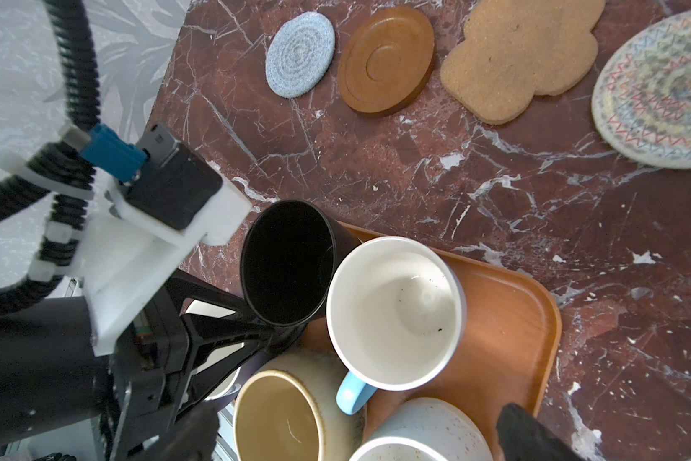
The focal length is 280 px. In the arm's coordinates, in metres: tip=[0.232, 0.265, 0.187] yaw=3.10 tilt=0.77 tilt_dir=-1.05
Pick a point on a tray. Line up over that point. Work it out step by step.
Tray: at (496, 371)
Spot straight below the gripper: (413, 368)
Offset right in the picture ≈ 0.042 m
Offset up in the picture ≈ -0.016 m
Picture right, in the arm's axes = (cos(yaw), sin(yaw)) = (cos(3.10), sin(3.10)) = (-0.999, 0.042)
Picture up, in the arm's axes = (-sin(yaw), cos(yaw)) = (-0.042, -0.999)
Move = offset right × picture right + offset up × picture up = 0.042 × (-0.999, 0.042) + (-0.016) × (-0.042, -0.999) = (-0.041, 0.018) m
Target = tip + move = (0.232, 0.265) + (-0.041, 0.018) = (0.191, 0.283) m
Distance to move = √((-0.041)² + 0.018²) = 0.045 m
Lined up already (within 0.02 m)? 0.045 ≥ 0.02, so no
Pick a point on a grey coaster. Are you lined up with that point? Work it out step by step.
Grey coaster: at (304, 42)
Spot straight below the gripper: (413, 368)
Offset right in the picture ≈ -0.150 m
Offset up in the picture ≈ 0.341 m
Picture right, in the arm's axes = (cos(yaw), sin(yaw)) = (cos(3.10), sin(3.10)) = (-0.999, 0.042)
Picture up, in the arm's axes = (-sin(yaw), cos(yaw)) = (-0.042, -0.999)
Move = offset right × picture right + offset up × picture up = -0.150 × (-0.999, 0.042) + 0.341 × (-0.042, -0.999) = (0.136, -0.347) m
Target = tip + move = (0.232, 0.265) + (0.136, -0.347) = (0.368, -0.082) m
Distance to move = √(0.136² + (-0.347)²) = 0.373 m
Lined up (within 0.02 m)? 0.373 ≥ 0.02, so no
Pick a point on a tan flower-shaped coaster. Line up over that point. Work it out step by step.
Tan flower-shaped coaster: at (527, 51)
Spot straight below the gripper: (413, 368)
Offset right in the picture ≈ 0.085 m
Offset up in the picture ≈ 0.236 m
Picture right, in the arm's axes = (cos(yaw), sin(yaw)) = (cos(3.10), sin(3.10)) = (-0.999, 0.042)
Picture up, in the arm's axes = (-sin(yaw), cos(yaw)) = (-0.042, -0.999)
Move = offset right × picture right + offset up × picture up = 0.085 × (-0.999, 0.042) + 0.236 × (-0.042, -0.999) = (-0.095, -0.232) m
Target = tip + move = (0.232, 0.265) + (-0.095, -0.232) = (0.137, 0.033) m
Distance to move = √((-0.095)² + (-0.232)²) = 0.251 m
Lined up already (within 0.02 m)? 0.251 ≥ 0.02, so no
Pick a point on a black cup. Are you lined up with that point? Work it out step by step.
Black cup: at (276, 252)
Spot straight below the gripper: (413, 368)
Offset right in the picture ≈ -0.126 m
Offset up in the picture ≈ 0.076 m
Picture right, in the arm's axes = (cos(yaw), sin(yaw)) = (cos(3.10), sin(3.10)) = (-0.999, 0.042)
Picture up, in the arm's axes = (-sin(yaw), cos(yaw)) = (-0.042, -0.999)
Move = offset right × picture right + offset up × picture up = -0.126 × (-0.999, 0.042) + 0.076 × (-0.042, -0.999) = (0.123, -0.081) m
Target = tip + move = (0.232, 0.265) + (0.123, -0.081) = (0.355, 0.184) m
Distance to move = √(0.123² + (-0.081)²) = 0.147 m
Lined up (within 0.02 m)? 0.147 ≥ 0.02, so no
